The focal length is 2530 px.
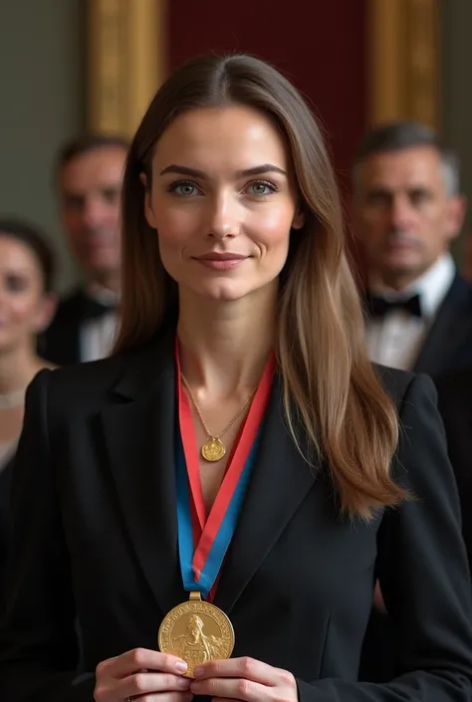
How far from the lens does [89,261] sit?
794 cm

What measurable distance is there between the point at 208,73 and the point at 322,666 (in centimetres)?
92

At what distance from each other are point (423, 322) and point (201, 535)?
3.51m

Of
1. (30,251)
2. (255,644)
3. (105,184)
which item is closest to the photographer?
(255,644)

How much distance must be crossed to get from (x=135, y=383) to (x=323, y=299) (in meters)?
0.33

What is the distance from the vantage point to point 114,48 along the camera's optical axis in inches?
409

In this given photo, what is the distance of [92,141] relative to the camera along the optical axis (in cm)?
802

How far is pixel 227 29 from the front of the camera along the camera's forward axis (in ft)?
35.7

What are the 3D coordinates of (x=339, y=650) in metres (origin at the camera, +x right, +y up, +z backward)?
(0.15, -0.44, -3.68)

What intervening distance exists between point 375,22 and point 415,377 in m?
6.57

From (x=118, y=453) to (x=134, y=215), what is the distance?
1.56ft

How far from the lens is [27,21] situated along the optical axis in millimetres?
10455

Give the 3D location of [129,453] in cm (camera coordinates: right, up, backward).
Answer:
(-16, -16, -390)

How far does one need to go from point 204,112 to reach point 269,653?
818 mm

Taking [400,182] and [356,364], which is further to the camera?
[400,182]

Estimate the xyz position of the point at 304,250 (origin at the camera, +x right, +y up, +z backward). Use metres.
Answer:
(0.11, 0.16, -4.10)

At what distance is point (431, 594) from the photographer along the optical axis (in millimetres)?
3755

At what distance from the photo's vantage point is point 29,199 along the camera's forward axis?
34.4 ft

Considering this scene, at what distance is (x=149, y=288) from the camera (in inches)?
166

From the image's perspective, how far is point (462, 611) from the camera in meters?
3.77

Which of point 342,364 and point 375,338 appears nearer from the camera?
point 342,364

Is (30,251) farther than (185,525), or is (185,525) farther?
(30,251)

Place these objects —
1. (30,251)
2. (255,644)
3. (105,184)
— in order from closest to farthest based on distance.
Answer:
(255,644)
(30,251)
(105,184)
